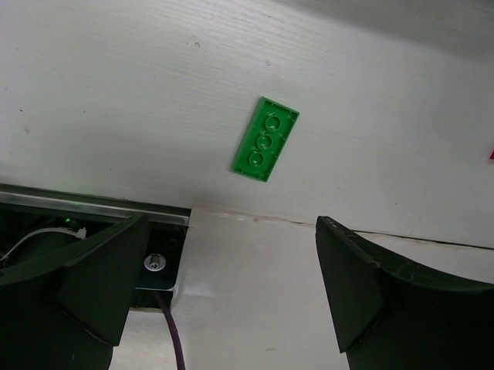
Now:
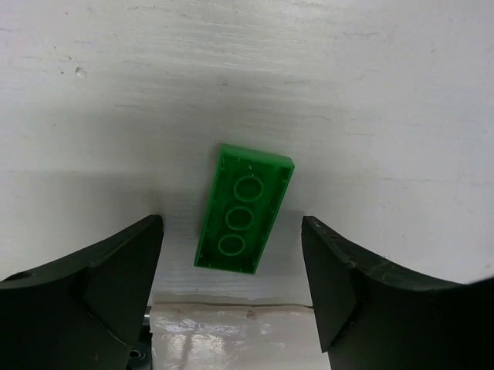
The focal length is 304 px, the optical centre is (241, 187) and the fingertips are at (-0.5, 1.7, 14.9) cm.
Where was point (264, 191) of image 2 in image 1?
[281, 126]
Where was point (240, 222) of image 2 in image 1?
[264, 144]
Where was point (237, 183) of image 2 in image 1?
[268, 119]
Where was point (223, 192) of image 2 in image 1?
[259, 123]
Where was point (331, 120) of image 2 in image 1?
[318, 94]
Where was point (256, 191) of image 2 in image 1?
[277, 126]
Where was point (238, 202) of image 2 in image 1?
[266, 131]
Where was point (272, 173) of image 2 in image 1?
[287, 115]
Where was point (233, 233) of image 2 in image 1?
[259, 151]
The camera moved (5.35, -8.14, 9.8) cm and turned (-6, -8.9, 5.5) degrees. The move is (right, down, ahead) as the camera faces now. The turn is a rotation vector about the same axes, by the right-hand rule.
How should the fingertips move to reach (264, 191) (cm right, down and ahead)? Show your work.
Match in image 1: (281, 126)
Lens distortion: small
Corrected for the turn = (281, 126) rotated by (6, 8.9, -5.5) degrees = (324, 83)
Shift in y = 83 − 191 = -108 px
Pixels from centre = 83 − 187 = -104 px
Depth = (focal length × move down − pixels from centre × move ahead) ÷ shift = (304 × (-8.14) − (-104) × 9.8) ÷ (-108) = (-2474.56 − (-1019.2)) ÷ (-108) = -1455.36 ÷ (-108) = 13.5 cm
Right of the camera = (x − centre x) × depth ÷ focal length = (264 − 241) × 13.5 ÷ 304 = 1.0 cm
Down from the camera = (y − centre y) × depth ÷ focal length = (191 − 187) × 13.5 ÷ 304 = 0.2 cm
Offset = (right, down, depth) − fingertips = (1.0, 0.2, 13.5) − (-0.5, 1.7, 14.9) = (1.5, -1.5, -1.4) cm
Between the fingers? no
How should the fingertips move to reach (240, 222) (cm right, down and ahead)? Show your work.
Match in image 1: (264, 144)
Lens distortion: small
Corrected for the turn = (264, 144) rotated by (6, 8.9, -5.5) degrees = (307, 105)
Shift in y = 105 − 222 = -117 px
Pixels from centre = 105 − 187 = -82 px
Depth = (focal length × move down − pixels from centre × move ahead) ÷ shift = (304 × (-8.14) − (-82) × 9.8) ÷ (-117) = (-2474.56 − (-803.6)) ÷ (-117) = -1670.96 ÷ (-117) = 14.3 cm
Right of the camera = (x − centre x) × depth ÷ focal length = (240 − 241) × 14.3 ÷ 304 = 0.0 cm
Down from the camera = (y − centre y) × depth ÷ focal length = (222 − 187) × 14.3 ÷ 304 = 1.6 cm
Offset = (right, down, depth) − fingertips = (0.0, 1.6, 14.3) − (-0.5, 1.7, 14.9) = (0.5, -0.1, -0.6) cm
Between the fingers? yes
